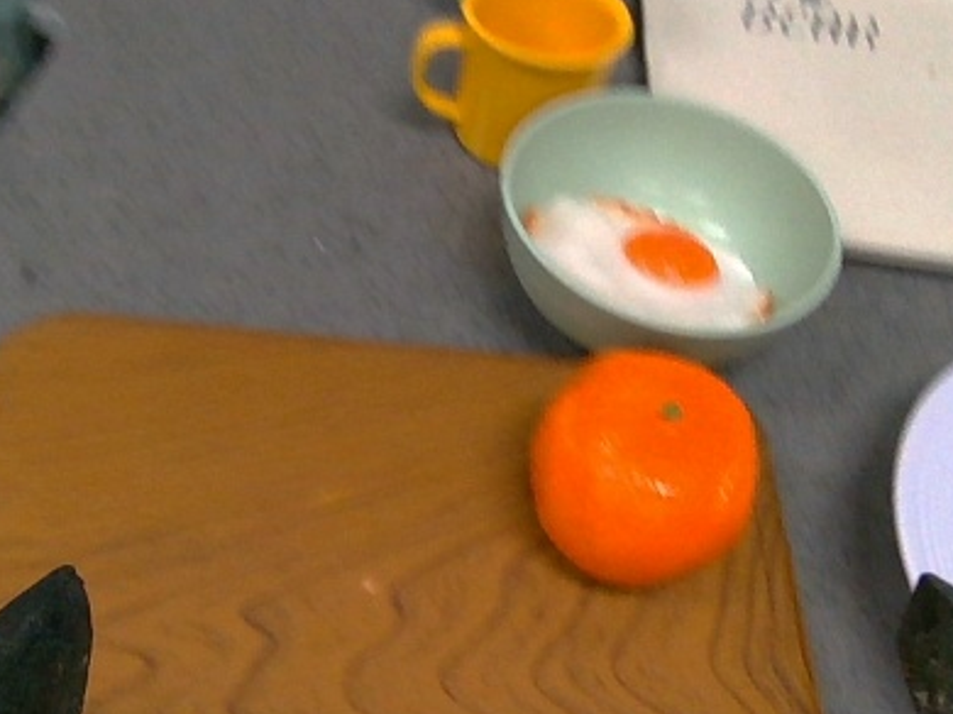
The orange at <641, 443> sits 20.5 centimeters from the gripper's fingertips.
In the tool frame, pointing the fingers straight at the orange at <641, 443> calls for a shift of 6.4 centimeters to the right and 8.5 centimeters down.
